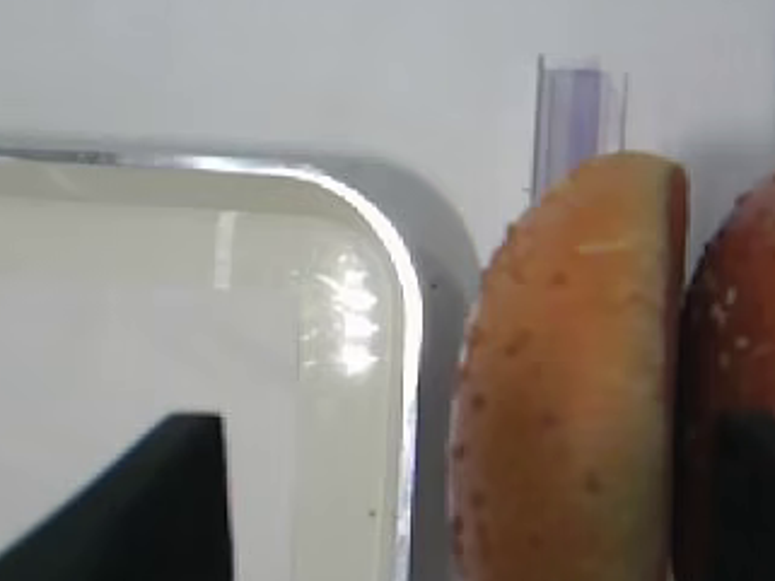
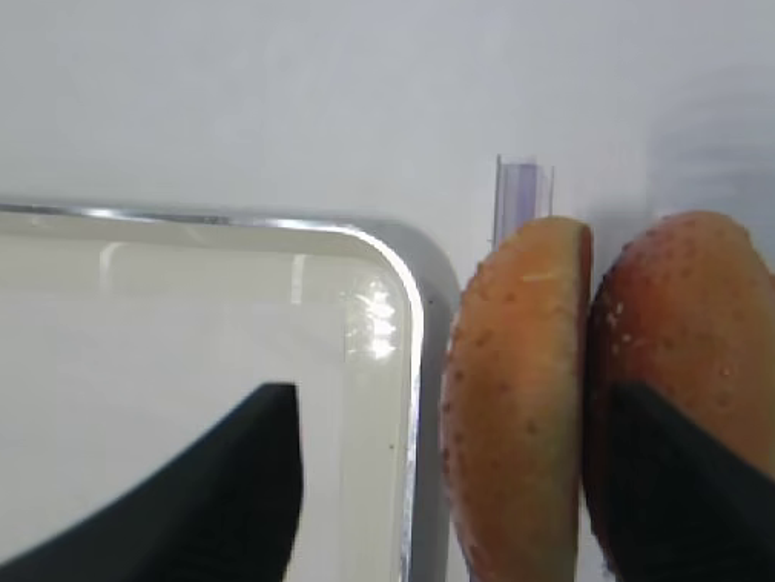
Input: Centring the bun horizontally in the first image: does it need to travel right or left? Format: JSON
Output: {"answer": "left"}
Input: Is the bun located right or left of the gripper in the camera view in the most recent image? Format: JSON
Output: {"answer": "right"}
